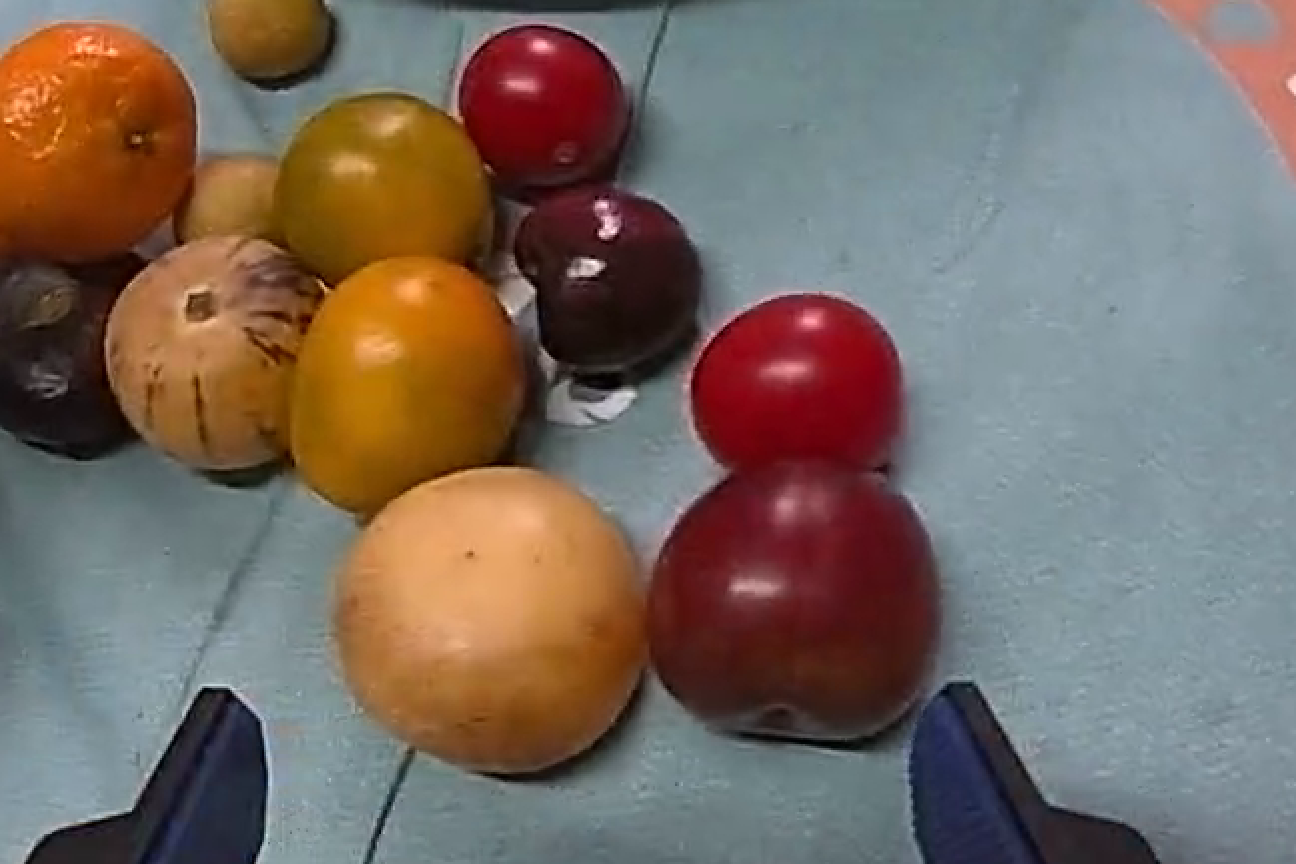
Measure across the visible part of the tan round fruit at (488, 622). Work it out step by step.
True span: about 4.3 cm
Edge pixels: (488, 469), (488, 773)
Span in the image = 773 - 469 = 304 px
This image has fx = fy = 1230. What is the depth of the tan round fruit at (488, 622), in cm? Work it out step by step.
Distance = focal length * true span / span in the image = 1230 * 4.3 / 304 = 17.4 cm
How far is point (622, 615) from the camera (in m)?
0.168
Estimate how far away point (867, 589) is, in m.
0.149
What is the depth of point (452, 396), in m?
0.184
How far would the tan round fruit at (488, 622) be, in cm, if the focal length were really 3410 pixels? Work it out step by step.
Distance = focal length * true span / span in the image = 3410 * 4.3 / 304 = 48.2 cm
